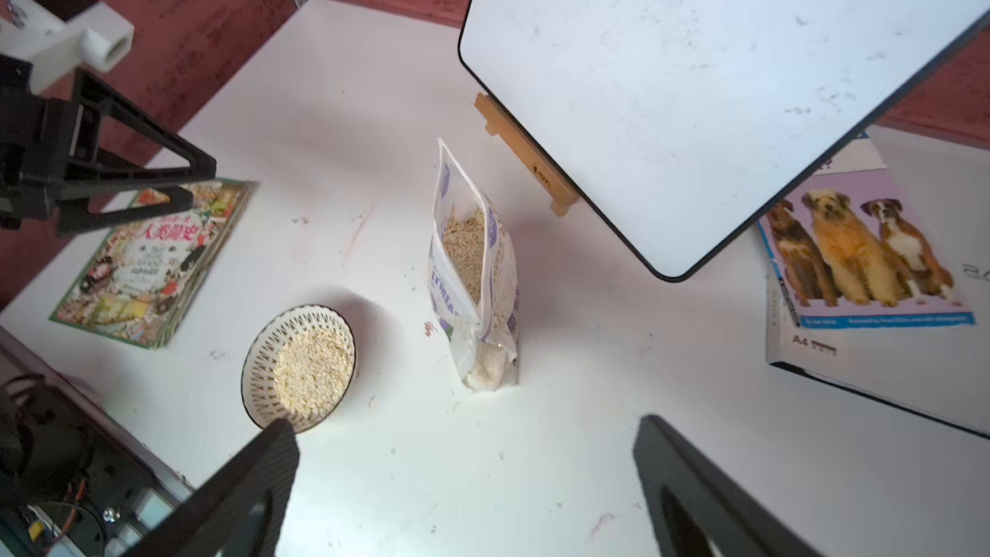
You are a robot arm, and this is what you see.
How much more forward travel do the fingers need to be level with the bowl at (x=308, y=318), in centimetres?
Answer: 25.7 cm along the approach axis.
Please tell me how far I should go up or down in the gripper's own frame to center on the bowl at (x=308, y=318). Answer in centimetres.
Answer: The gripper should go 17.4 cm down.
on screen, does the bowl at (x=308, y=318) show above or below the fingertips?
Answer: In the photo, the bowl at (x=308, y=318) is above the fingertips.
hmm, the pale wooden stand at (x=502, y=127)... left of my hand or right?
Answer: Pretty sure it's right.
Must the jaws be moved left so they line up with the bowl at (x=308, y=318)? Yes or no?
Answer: yes
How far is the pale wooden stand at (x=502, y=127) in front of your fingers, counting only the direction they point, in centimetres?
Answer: Roughly 42.4 cm ahead of the tips.
